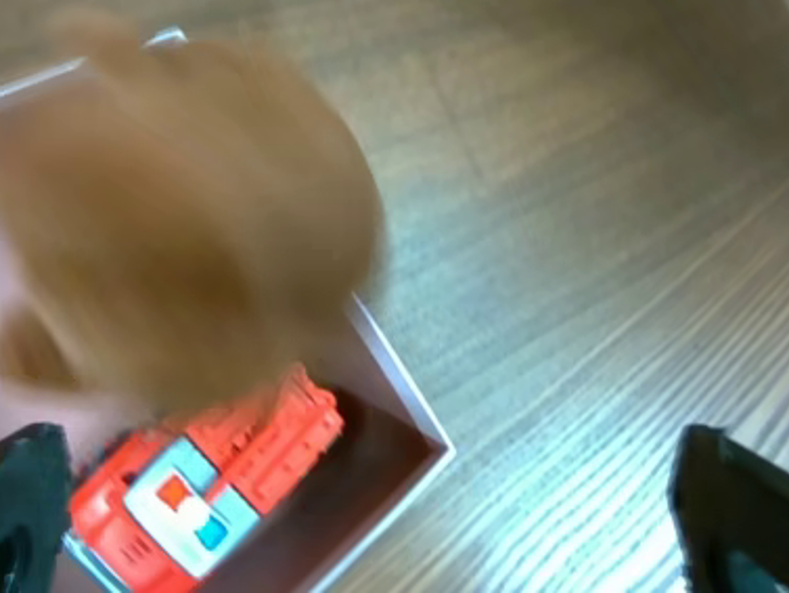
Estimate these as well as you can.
Vertical direction in the photo, the little red toy seen at (185, 489) to the brown plush seen at (216, 267): up.
Relative to the brown plush seen at (216, 267), the gripper is on the right.
The gripper is, relative to the little red toy seen at (185, 489) in this image, on the right.
